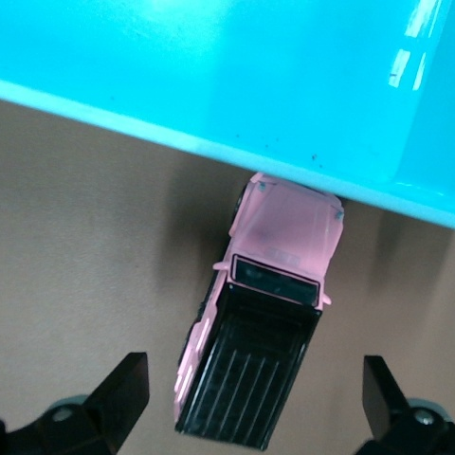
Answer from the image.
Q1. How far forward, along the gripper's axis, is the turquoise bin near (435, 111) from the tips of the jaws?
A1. around 31 millimetres

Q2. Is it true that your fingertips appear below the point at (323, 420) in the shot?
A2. nope

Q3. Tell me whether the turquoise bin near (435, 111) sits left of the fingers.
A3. nope

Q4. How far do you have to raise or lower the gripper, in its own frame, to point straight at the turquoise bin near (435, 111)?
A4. up by 116 millimetres

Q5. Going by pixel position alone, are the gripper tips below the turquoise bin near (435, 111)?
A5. yep

